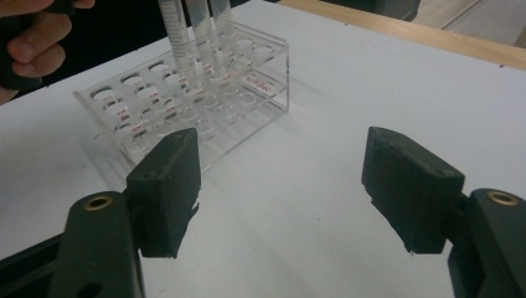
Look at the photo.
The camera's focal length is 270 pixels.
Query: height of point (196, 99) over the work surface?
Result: It's 6.6 centimetres up.
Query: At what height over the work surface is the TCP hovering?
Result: The drop is 9.0 centimetres.
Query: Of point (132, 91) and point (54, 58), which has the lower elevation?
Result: It's point (132, 91).
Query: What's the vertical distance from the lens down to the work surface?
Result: It's 17.7 centimetres up.
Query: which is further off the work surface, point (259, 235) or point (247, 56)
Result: Point (247, 56) is higher.
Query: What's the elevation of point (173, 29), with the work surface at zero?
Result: It's 9.1 centimetres up.
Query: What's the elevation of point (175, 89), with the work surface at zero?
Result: Its height is 6.7 centimetres.
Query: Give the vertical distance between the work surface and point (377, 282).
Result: Its height is 0.0 centimetres.
